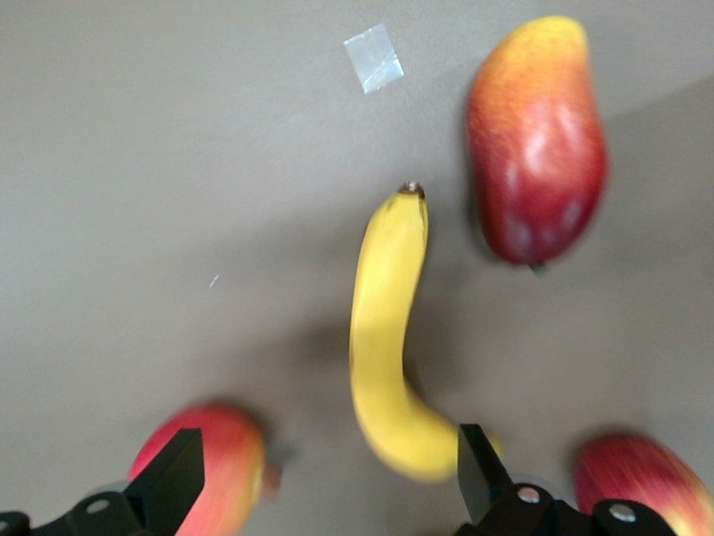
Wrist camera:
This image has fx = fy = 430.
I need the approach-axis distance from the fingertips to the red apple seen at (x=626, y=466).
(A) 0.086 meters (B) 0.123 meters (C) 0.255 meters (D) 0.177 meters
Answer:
A
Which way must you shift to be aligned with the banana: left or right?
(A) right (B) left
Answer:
A
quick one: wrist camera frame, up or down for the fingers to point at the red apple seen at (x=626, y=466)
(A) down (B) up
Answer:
A
